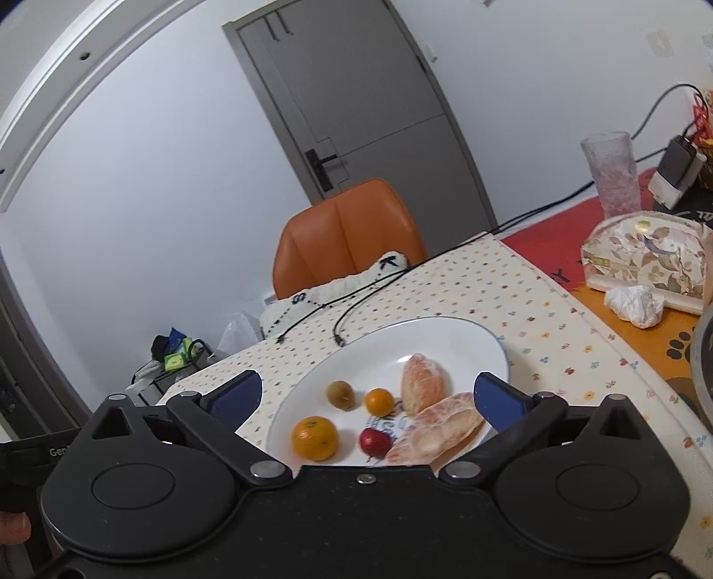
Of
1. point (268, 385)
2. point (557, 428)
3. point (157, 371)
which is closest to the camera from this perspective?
point (557, 428)

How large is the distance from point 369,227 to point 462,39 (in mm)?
895

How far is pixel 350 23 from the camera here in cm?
131.8

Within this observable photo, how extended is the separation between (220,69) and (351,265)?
141.1 cm

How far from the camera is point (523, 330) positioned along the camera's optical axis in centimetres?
28.8

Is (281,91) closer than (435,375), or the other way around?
(435,375)

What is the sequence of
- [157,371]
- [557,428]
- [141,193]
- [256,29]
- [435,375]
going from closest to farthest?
[557,428]
[435,375]
[256,29]
[141,193]
[157,371]

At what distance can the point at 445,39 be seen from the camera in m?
1.09

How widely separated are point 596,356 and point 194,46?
2.13 metres

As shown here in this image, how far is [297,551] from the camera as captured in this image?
3.7 centimetres

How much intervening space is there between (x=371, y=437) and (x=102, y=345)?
2.56 metres

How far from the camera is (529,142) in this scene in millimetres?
1008

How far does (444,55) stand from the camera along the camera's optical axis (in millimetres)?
1187

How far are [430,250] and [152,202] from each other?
5.303 ft

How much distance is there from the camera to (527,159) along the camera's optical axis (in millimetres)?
1079

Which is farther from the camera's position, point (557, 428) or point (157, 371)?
point (157, 371)

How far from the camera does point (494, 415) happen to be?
10.6 centimetres

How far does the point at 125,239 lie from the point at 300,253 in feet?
4.83

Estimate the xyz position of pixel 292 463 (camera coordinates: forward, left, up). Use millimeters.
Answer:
(238, 59, -135)

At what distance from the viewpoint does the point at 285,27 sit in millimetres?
1300

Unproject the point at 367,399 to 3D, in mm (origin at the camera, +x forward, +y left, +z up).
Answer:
(269, -1, -87)

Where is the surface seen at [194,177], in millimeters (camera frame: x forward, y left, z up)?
(1566, 939, 641)

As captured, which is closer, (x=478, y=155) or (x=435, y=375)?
(x=435, y=375)
